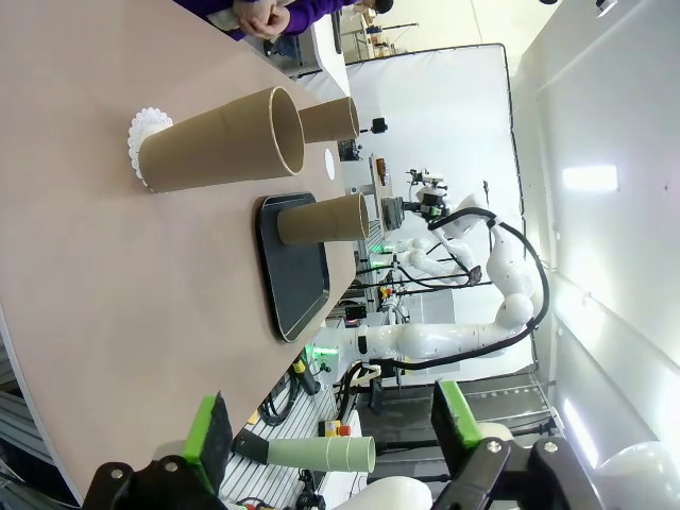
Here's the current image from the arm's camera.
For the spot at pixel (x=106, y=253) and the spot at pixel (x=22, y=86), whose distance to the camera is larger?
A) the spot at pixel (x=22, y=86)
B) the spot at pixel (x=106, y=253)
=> B)
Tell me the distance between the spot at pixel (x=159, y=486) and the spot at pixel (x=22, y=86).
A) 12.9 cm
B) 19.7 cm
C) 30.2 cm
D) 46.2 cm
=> C)
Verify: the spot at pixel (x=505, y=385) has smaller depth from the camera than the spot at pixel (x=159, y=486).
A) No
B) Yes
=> A)
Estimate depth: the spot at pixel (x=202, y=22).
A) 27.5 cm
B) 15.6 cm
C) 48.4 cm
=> C)
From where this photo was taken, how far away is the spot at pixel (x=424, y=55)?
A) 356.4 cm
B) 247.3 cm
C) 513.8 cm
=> A)
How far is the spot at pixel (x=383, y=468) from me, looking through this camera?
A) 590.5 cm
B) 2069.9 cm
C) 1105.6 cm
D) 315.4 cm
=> D)
